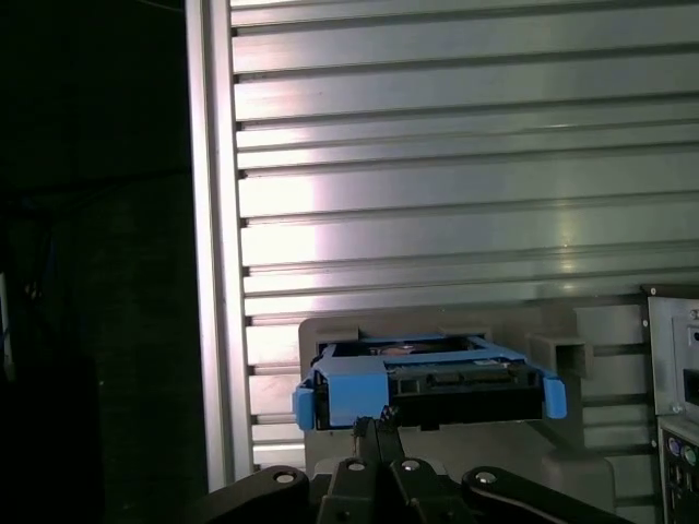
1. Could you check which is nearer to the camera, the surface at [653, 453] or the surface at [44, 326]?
The surface at [653, 453]
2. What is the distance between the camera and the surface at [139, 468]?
1.150 m
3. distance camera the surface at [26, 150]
1.191 m
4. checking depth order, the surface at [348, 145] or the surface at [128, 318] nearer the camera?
The surface at [348, 145]
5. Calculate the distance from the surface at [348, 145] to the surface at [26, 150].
1.253 m
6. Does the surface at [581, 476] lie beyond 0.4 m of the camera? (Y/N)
N
